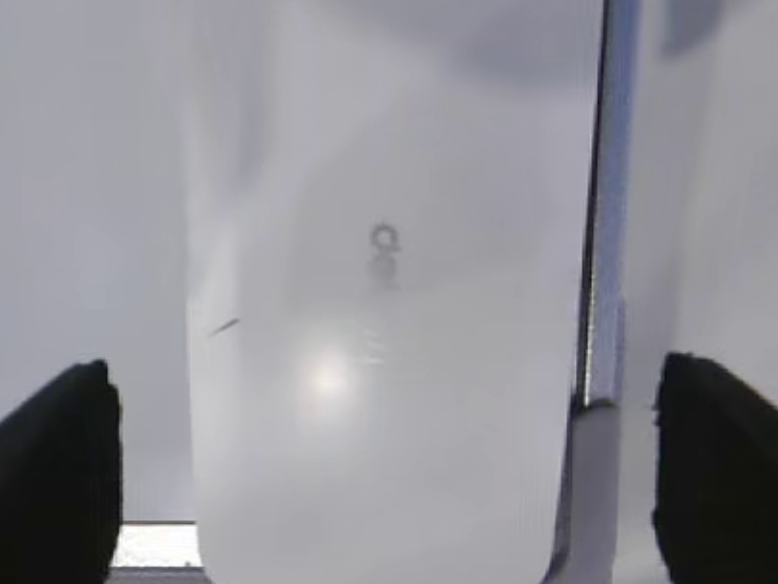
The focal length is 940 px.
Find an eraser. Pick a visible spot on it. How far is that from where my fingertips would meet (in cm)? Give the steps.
Where the fingertips would meet: at (385, 420), depth: about 12.1 cm
Eraser: at (387, 208), depth: about 13.8 cm
Ahead = object depth - fingertip depth = 13.8 - 12.1 = 1.7 cm
Right of the fingertips: about 0.0 cm
Down from the fingertips: about -2.7 cm
Total distance = sqrt(ahead^2 + right^2 + down^2) = sqrt(1.7^2 + 0.0^2 + (-2.7)^2) = 3.2 cm
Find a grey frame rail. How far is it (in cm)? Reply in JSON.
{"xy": [619, 85], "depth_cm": 16.9}
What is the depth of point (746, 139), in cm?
17.9
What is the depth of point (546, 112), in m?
0.136
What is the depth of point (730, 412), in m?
0.100
